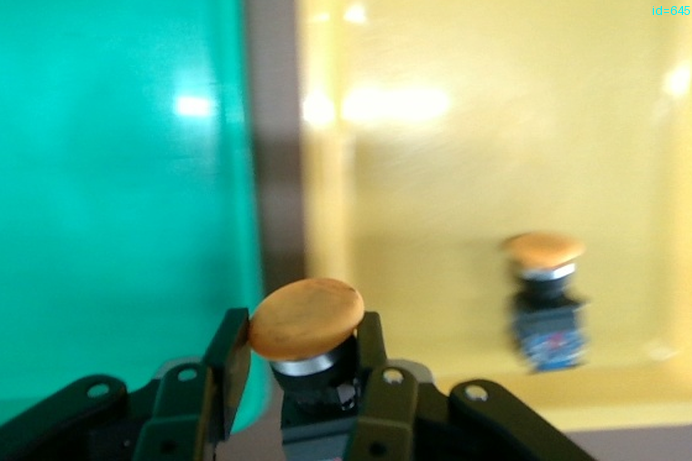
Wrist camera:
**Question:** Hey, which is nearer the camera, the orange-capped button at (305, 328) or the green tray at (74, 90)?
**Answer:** The orange-capped button, it seems.

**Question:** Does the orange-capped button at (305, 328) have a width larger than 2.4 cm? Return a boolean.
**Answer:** true

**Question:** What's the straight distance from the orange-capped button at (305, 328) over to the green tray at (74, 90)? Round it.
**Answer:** Looks like 23 cm.

